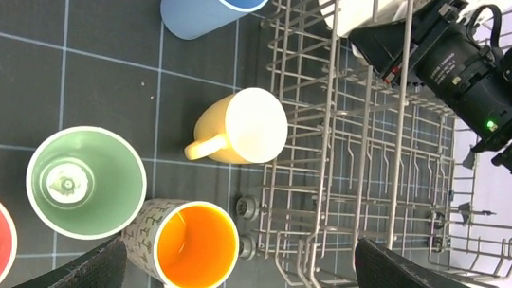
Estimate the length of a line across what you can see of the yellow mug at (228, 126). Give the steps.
Actual size ≈ 11.1 cm
Edge pixels: (195, 126), (287, 126)
Apparent size = 287 − 195 = 92 px
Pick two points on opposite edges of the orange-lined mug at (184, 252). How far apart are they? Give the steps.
Actual size ≈ 9.0 cm
Edge pixels: (155, 277), (229, 215)
Apparent size = √((229 − 155)² + (277 − 215)²) = 97 px
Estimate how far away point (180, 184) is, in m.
0.46
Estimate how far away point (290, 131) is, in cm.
55.1
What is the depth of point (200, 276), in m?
0.38
